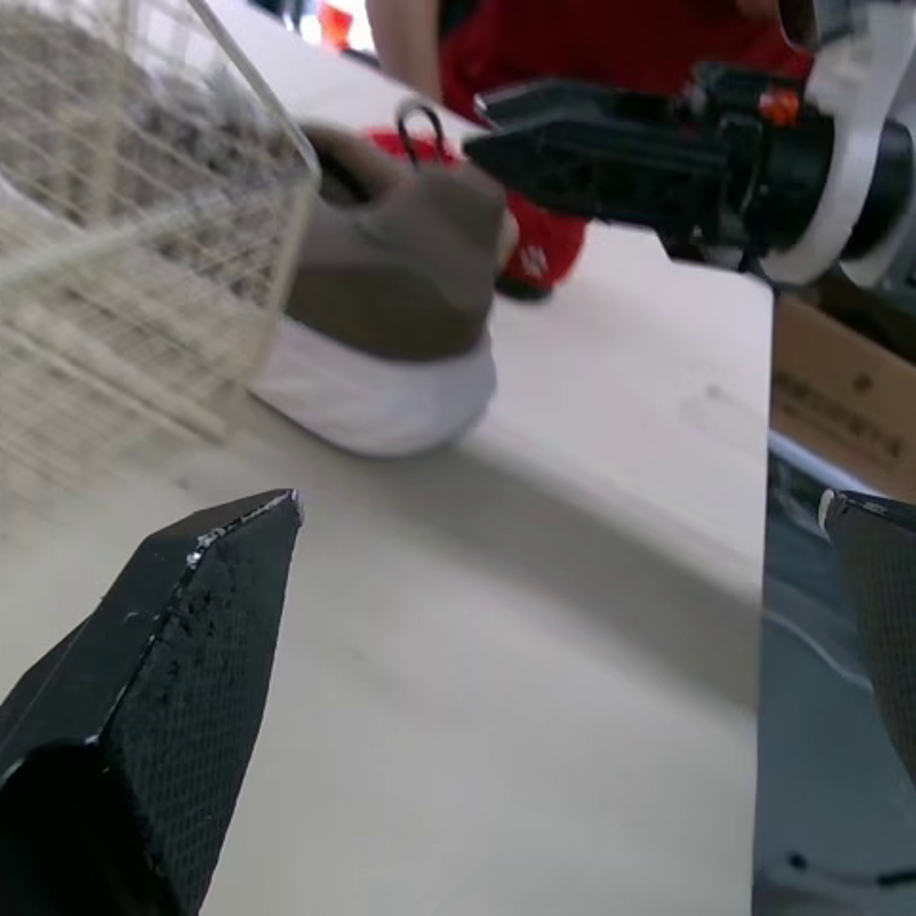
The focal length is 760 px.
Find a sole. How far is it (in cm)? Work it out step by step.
Location: (378, 409)
Edge pixels: (255, 380), (486, 405)
Apparent size = sqrt((486 - 255)^2 + (405 - 380)^2) = 232 px
True size: about 8.8 cm
Distance from the camera = focal length * true size / apparent size = 760 * 8.8 / 232 = 28.8 cm
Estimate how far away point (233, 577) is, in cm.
7.8
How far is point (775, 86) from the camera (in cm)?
22.4
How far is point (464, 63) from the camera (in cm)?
87.4
